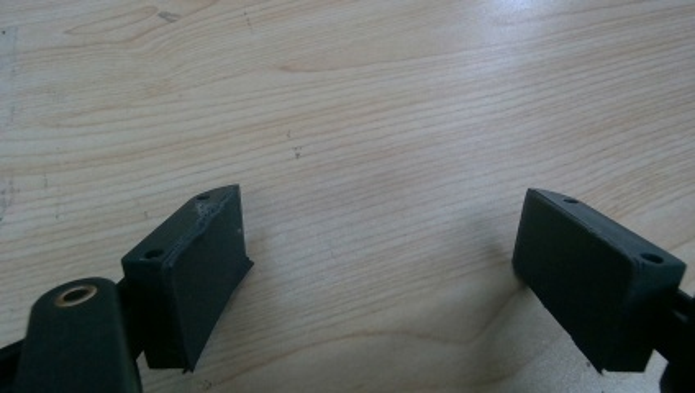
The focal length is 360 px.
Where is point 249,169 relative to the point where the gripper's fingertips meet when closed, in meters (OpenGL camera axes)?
(-0.041, 0.016, -0.002)

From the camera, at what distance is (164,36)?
0.14m

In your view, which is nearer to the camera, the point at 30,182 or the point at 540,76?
the point at 30,182

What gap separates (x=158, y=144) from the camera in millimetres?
119

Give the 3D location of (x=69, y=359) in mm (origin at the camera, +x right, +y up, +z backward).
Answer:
(-37, -22, -47)

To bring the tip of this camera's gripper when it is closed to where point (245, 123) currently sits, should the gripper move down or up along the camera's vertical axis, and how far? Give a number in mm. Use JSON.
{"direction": "up", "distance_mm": 33}

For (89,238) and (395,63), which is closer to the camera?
(89,238)

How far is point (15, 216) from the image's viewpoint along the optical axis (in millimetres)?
107

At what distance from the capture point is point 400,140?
0.12 m

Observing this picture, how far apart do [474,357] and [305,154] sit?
0.252ft

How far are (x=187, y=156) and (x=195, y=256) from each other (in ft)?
0.20

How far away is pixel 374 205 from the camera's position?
110mm

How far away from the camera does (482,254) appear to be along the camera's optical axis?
103mm

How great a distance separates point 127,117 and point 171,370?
8.7cm

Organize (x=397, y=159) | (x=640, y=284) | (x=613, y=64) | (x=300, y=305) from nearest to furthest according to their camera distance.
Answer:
(x=640, y=284) → (x=300, y=305) → (x=397, y=159) → (x=613, y=64)

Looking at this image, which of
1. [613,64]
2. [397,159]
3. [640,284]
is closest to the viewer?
[640,284]

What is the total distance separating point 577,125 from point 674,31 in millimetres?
72

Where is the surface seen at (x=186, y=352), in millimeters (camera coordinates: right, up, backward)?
(-29, -28, -64)

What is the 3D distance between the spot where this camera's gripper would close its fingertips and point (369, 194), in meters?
0.009

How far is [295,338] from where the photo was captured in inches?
3.63

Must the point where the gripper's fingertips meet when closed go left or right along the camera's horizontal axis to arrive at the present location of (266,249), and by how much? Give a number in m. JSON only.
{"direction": "left", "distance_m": 0.033}

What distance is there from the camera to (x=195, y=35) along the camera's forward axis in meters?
0.14

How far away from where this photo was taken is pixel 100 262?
101 mm

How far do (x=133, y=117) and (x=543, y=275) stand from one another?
0.14 metres

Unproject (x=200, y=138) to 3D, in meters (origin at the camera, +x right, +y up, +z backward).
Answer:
(-0.050, 0.020, -0.121)

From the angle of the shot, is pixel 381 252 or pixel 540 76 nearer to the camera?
pixel 381 252

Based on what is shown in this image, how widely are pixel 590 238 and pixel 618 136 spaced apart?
2.97 inches
